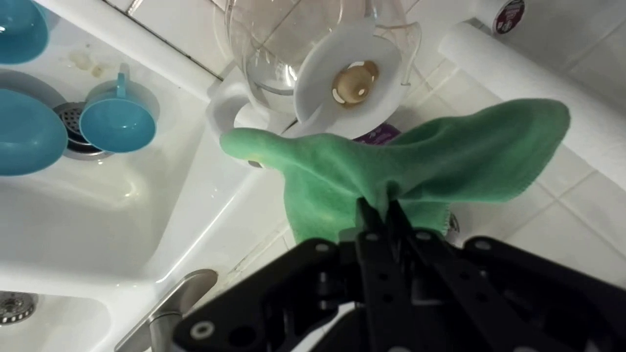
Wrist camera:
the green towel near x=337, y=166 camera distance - 163 millimeters
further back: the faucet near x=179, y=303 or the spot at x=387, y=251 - the faucet near x=179, y=303
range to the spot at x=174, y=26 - 328 millimeters
